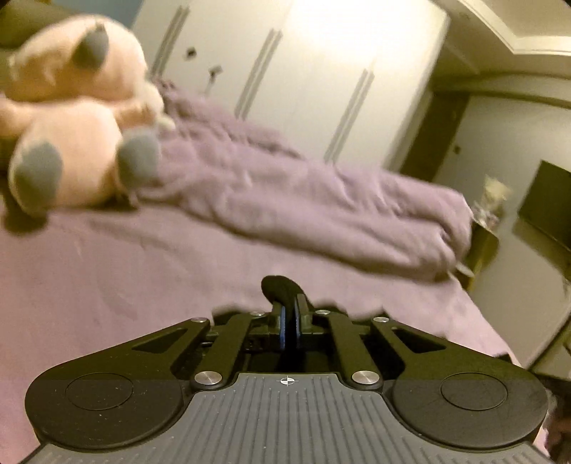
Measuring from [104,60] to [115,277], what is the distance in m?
0.399

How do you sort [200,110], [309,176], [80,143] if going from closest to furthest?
[80,143] → [309,176] → [200,110]

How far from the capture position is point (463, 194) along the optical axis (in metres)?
2.371

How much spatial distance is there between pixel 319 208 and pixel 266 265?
24.0 cm

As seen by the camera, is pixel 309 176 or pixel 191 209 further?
pixel 309 176

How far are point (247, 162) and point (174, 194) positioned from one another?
0.195 metres

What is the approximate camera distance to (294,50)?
170.2cm

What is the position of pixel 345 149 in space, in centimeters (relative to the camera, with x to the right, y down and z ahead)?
(48.8, -70.9, 208.2)

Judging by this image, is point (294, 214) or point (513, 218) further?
point (513, 218)

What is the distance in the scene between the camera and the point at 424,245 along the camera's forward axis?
651 millimetres

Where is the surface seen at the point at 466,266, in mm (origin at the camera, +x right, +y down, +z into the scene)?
(1628, 276, 2009)

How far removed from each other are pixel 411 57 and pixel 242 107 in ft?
4.948

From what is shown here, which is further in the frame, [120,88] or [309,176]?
[309,176]

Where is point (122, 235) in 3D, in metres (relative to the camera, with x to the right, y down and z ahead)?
(-0.266, 0.000, 0.380)

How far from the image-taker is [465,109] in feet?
8.314

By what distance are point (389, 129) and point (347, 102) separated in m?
0.433

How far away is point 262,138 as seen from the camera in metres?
0.787

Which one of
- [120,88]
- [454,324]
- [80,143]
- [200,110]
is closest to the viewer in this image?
[80,143]

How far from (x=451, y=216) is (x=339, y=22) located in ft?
6.174

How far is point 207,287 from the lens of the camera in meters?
0.364

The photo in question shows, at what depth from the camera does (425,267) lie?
665mm

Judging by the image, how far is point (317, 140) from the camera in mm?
2042

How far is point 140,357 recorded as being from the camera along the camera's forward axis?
64 millimetres
